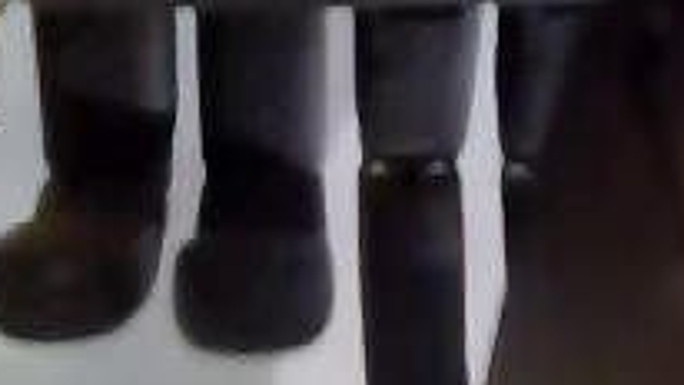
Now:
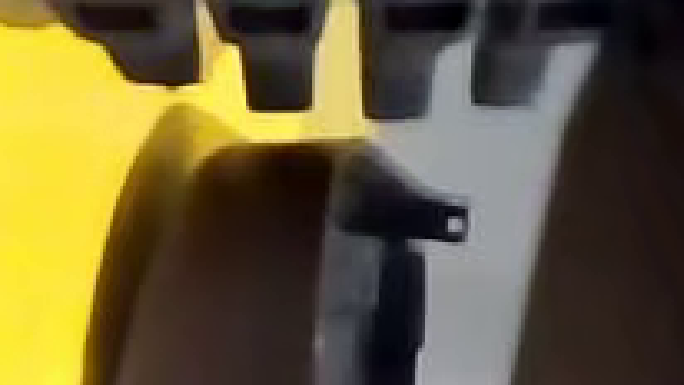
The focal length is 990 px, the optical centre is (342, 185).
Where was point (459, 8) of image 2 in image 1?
on the gripper
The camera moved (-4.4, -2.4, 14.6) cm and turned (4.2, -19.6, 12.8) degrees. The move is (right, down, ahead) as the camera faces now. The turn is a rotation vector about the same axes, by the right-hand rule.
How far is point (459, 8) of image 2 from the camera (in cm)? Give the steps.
Same point in image 1: it moves with the camera, so can't triangulate
Estimated depth ≈ 10.7 cm
